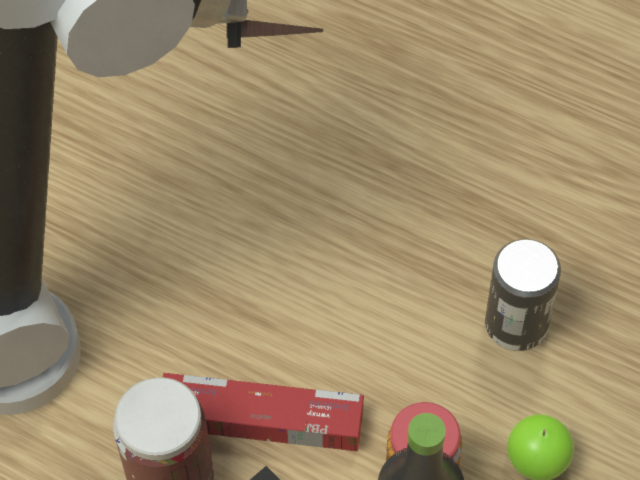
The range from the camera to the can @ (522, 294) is 163 centimeters.
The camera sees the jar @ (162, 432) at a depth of 153 centimeters.
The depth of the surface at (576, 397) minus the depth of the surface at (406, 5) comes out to -26 centimeters.
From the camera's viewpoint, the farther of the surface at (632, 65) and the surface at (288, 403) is the surface at (632, 65).
